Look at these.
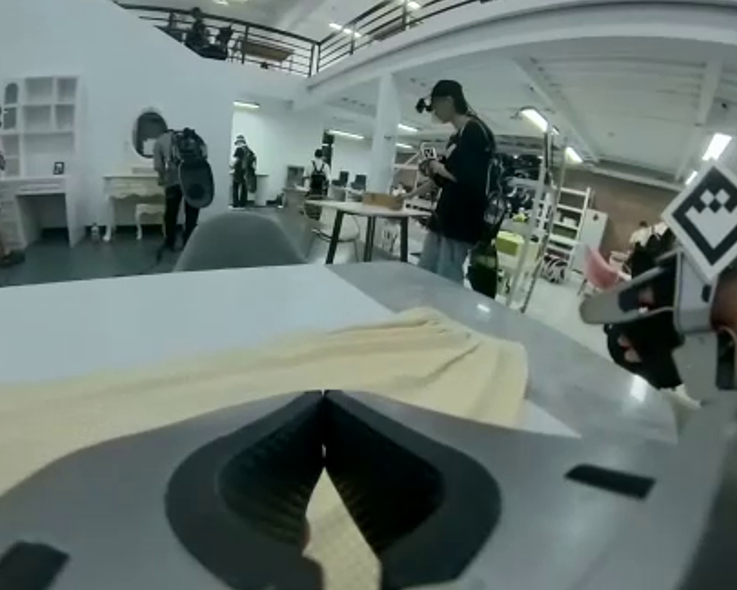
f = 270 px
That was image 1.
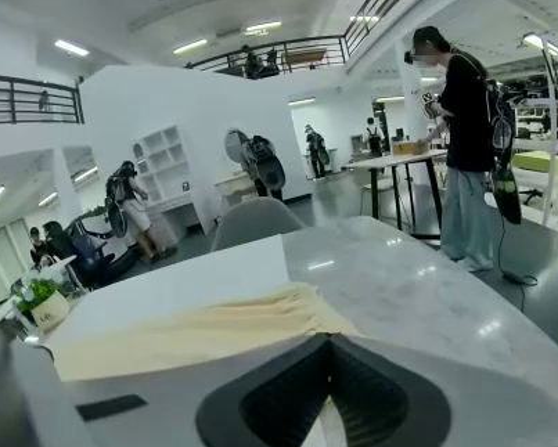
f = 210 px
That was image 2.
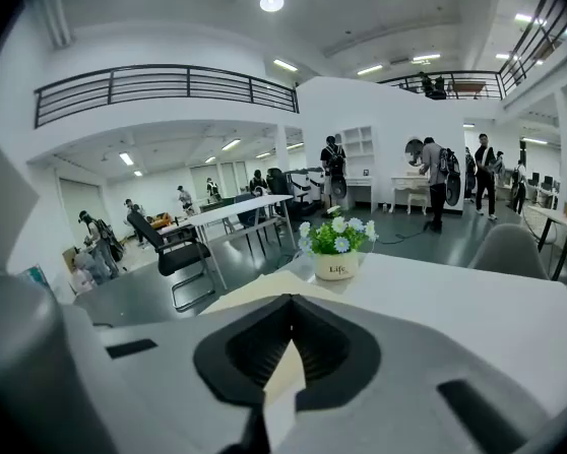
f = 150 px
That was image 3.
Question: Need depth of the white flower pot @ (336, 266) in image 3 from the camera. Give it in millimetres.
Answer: Somewhere near 387 mm.

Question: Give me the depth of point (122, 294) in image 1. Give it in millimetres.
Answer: It's roughly 325 mm from the lens.

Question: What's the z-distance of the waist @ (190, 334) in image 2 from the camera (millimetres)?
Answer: 290 mm or so.

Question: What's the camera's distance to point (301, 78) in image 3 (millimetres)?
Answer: Roughly 4014 mm.

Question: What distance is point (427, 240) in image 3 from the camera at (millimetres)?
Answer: 1657 mm.

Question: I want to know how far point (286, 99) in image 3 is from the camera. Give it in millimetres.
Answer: Approximately 3696 mm.

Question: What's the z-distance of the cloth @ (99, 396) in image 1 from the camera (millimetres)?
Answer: Maybe 173 mm.

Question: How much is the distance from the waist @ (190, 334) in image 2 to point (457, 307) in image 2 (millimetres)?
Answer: Somewhere around 372 mm.

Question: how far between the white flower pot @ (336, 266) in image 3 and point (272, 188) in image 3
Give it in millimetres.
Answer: Roughly 2346 mm.

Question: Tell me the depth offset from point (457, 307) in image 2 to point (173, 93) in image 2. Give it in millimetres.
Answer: My estimate is 3142 mm.

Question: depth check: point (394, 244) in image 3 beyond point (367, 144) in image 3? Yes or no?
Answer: No

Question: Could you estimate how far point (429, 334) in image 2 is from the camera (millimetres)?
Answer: 175 mm or so.

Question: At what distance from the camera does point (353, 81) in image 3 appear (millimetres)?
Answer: Its depth is about 2516 mm.

